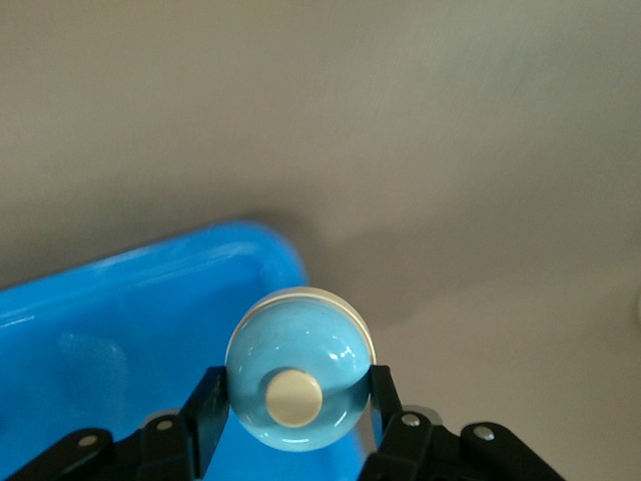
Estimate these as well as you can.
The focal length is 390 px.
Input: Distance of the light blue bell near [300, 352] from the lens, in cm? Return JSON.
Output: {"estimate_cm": 13.5}
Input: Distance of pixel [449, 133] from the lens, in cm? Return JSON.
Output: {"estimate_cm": 23.0}
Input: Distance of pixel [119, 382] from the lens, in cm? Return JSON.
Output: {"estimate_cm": 25.5}
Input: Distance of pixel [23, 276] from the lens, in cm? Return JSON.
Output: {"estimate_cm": 24.0}
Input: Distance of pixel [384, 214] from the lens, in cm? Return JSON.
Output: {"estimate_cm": 24.0}
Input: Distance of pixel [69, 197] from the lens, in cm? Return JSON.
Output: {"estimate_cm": 23.0}
